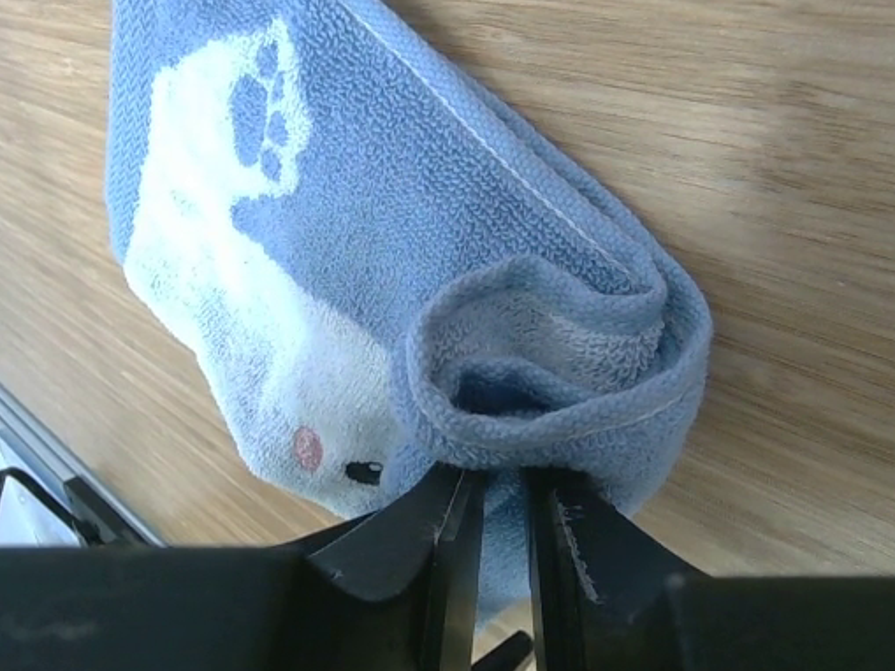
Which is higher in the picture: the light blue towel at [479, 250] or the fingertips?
The light blue towel at [479, 250].
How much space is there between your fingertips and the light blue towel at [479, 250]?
~0.045 meters.
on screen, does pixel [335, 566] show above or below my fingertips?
Below.
